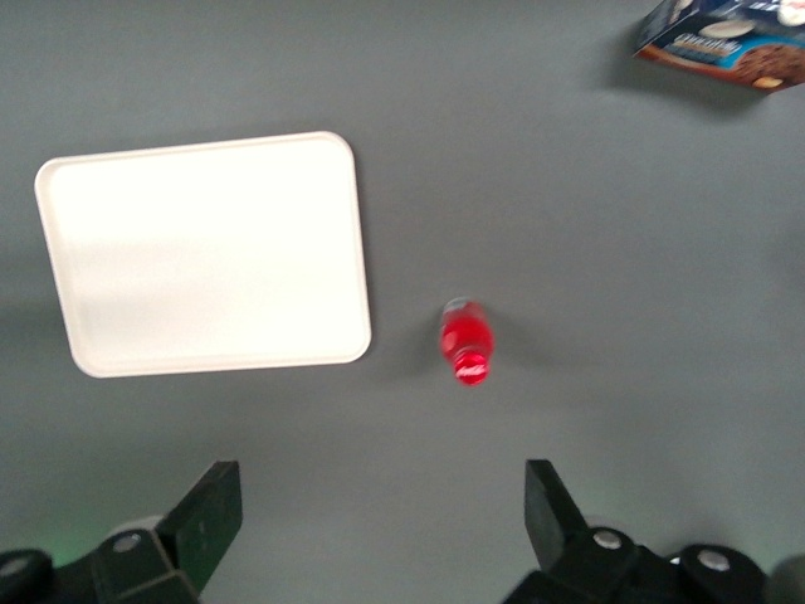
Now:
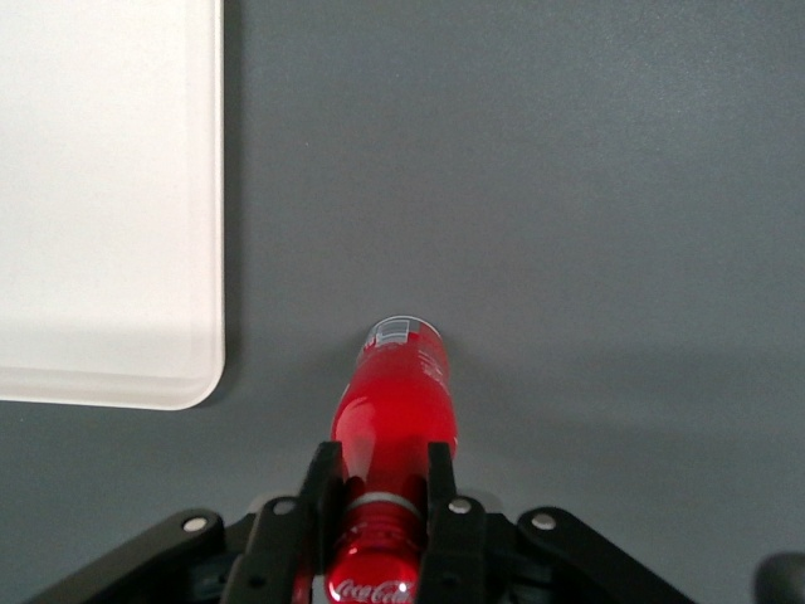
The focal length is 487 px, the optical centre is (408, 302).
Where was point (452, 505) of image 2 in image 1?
on the gripper
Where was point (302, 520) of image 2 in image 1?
on the gripper
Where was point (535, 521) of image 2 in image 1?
on the gripper
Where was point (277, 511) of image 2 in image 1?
on the gripper
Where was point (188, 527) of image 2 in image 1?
on the gripper
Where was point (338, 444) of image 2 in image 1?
on the gripper
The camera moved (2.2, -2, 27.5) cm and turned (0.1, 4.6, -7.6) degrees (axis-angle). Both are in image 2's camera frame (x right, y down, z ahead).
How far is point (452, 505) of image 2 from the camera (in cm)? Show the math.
Match in image 1: it moves with the camera, so can't triangulate
Estimated depth: about 10.9 cm
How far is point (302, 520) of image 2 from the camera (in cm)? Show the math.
Match in image 1: it moves with the camera, so can't triangulate
Estimated depth: about 10.8 cm
